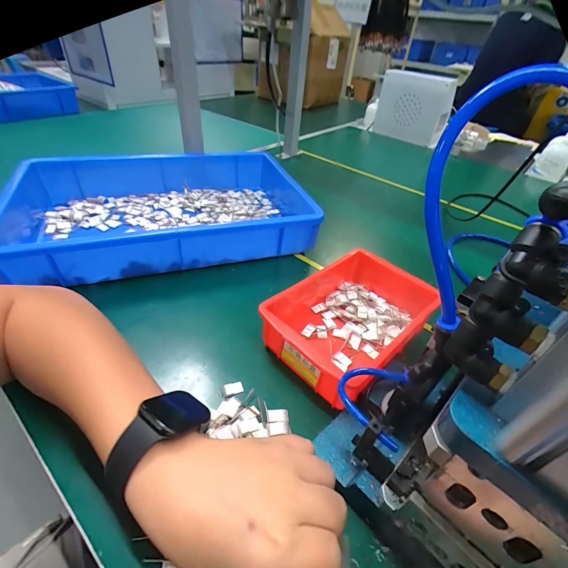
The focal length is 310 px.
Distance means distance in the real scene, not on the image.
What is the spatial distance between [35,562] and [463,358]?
1.698ft

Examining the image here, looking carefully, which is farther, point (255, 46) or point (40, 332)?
point (255, 46)

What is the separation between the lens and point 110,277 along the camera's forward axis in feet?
1.38

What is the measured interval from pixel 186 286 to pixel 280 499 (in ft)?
0.98

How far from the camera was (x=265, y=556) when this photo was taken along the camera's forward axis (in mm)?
170

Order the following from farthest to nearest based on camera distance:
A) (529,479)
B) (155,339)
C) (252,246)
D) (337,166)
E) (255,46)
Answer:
1. (255,46)
2. (337,166)
3. (252,246)
4. (155,339)
5. (529,479)

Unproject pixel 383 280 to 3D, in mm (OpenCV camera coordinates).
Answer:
(143, -5, 447)

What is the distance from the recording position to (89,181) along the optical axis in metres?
0.61

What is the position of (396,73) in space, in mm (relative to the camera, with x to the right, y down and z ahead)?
(372, -694, 1034)

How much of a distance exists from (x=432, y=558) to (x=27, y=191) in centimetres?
73.6

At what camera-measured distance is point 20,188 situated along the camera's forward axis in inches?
21.46

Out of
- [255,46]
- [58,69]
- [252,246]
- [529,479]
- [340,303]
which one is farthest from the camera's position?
[255,46]

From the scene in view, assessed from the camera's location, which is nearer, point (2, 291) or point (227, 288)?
point (2, 291)

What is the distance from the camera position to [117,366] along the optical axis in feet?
0.89

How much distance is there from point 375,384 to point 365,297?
0.15 m

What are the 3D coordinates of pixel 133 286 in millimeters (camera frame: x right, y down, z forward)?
(-203, 3, 424)

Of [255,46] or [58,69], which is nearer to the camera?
[58,69]

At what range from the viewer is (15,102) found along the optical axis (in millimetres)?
773

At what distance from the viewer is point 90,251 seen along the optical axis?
0.37 meters

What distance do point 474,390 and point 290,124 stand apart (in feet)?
2.88

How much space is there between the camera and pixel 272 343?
1.164 ft

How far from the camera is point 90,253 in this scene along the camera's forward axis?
37.3 cm

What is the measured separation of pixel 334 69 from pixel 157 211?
1337mm
